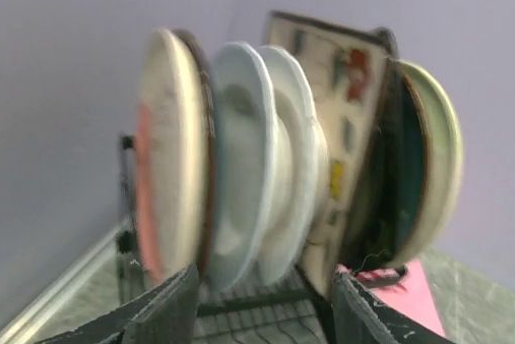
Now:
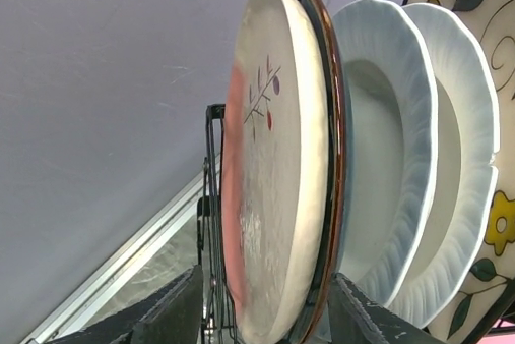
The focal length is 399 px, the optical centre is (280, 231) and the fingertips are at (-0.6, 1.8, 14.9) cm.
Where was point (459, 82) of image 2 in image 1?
[293, 90]
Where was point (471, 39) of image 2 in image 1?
[292, 60]
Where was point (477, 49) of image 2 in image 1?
[299, 67]
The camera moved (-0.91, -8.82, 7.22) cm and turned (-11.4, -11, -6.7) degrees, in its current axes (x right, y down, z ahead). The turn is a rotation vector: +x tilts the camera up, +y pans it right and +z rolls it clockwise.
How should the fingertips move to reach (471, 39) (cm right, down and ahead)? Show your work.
In image 1: (292, 60)
Lens distortion: small
Corrected for the turn = (292, 60) rotated by (11.4, 11, 6.7) degrees = (405, -44)
Shift in y = -44 - 39 = -83 px
Pixels from centre = -44 - 231 = -275 px
Depth = (focal length * move down - pixels from centre * move ahead) / shift = (399 * (-8.82) - (-275) * 7.22) / (-83) = (-3519.18 - (-1985.5)) / (-83) = -1533.68 / (-83) = 18.5 cm
Right of the camera ~ 8.9 cm
Down from the camera ~ -9.0 cm
From the fingertips = (right, down, depth) - fingertips = (8.9, -9.0, 18.5) - (-0.6, 1.8, 14.9) = (9.5, -10.8, 3.6) cm
Would closing now pinch that exact spot? no
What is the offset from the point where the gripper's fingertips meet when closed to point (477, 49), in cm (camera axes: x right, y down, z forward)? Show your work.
In image 1: (299, 67)
Lens distortion: small
Corrected for the turn = (299, 67) rotated by (11.4, 11, 6.7) degrees = (412, -35)
Shift in y = -35 - 49 = -84 px
Pixels from centre = -35 - 231 = -266 px
Depth = (focal length * move down - pixels from centre * move ahead) / shift = (399 * (-8.82) - (-266) * 7.22) / (-84) = (-3519.18 - (-1920.52)) / (-84) = -1598.66 / (-84) = 19.0 cm
Right of the camera ~ 9.5 cm
Down from the camera ~ -8.8 cm
From the fingertips = (right, down, depth) - fingertips = (9.5, -8.8, 19.0) - (-0.6, 1.8, 14.9) = (10.1, -10.6, 4.1) cm
Would closing now pinch that exact spot? no
